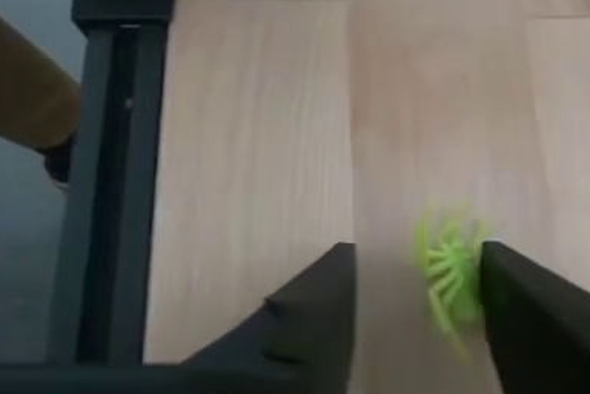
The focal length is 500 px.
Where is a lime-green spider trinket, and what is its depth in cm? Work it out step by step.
Pixel: (450, 276)
Opposite edges: (450, 214), (450, 339)
Size in pixels = 339 - 214 = 125 px
True size ≈ 2.9 cm
Depth = focal length * true size / size in pixels = 500 * 2.9 / 125 = 11.6 cm
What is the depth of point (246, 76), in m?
0.127
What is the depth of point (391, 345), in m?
0.113
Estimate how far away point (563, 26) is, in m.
0.138
